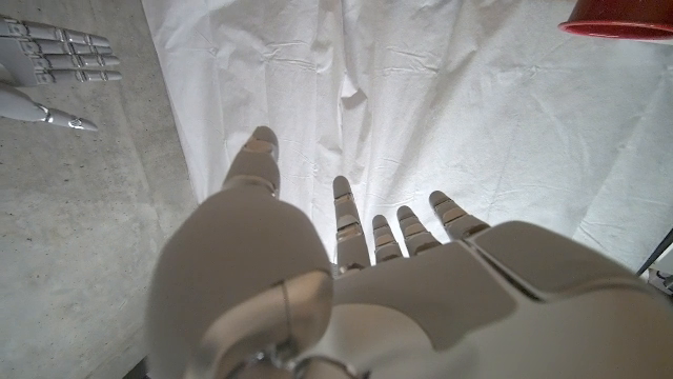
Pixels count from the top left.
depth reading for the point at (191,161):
108.2 cm
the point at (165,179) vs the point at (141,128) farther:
the point at (165,179)
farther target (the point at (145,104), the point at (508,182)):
the point at (145,104)
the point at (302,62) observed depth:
70.4 cm
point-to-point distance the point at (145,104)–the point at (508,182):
127.1 cm
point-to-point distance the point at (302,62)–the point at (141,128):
71.1 cm
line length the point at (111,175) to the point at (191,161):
27.9 cm
